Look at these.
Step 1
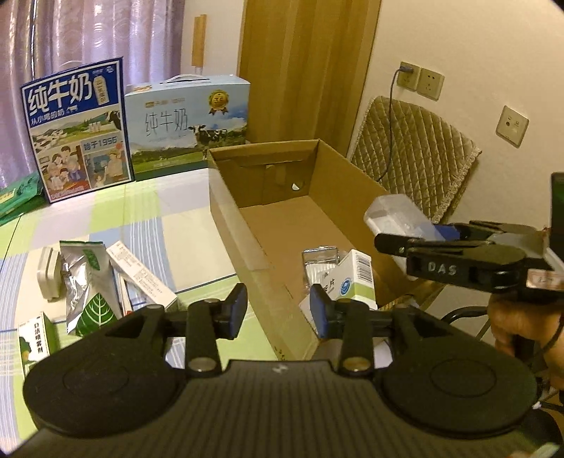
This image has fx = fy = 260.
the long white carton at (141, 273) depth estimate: 298 mm
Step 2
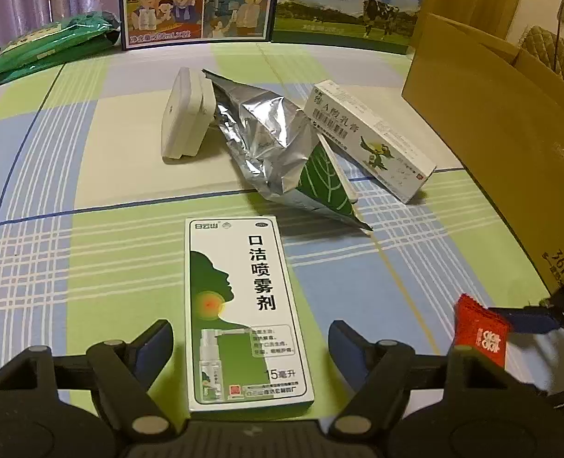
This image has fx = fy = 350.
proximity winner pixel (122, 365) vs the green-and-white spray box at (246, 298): pixel (122, 365)
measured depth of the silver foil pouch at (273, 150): 240 mm
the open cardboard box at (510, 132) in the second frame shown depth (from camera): 271 mm
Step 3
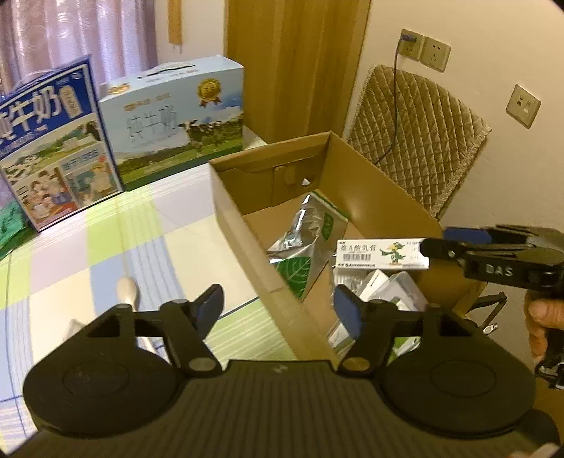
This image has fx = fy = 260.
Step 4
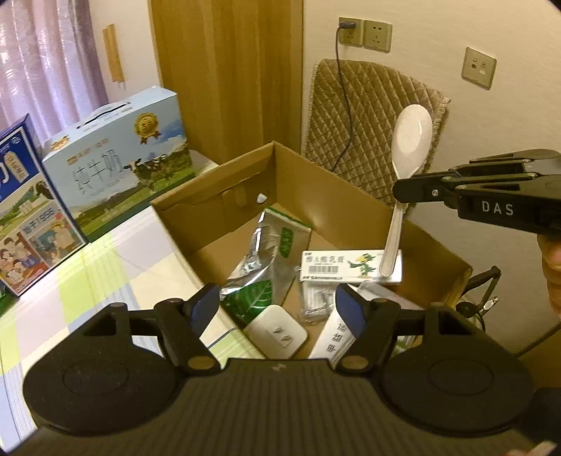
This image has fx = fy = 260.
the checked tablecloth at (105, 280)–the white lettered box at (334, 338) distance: 374 mm
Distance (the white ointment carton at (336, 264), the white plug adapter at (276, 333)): 107 mm
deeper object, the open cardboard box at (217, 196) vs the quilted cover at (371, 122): the quilted cover
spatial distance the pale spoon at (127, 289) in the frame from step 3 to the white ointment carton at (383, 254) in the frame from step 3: 355 mm
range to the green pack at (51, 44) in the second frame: 342 mm
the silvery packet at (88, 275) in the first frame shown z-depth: 273 mm
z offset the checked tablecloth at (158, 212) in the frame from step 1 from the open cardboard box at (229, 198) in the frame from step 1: 154 mm
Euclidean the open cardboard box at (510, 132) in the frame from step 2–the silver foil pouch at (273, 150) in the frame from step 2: 231 mm
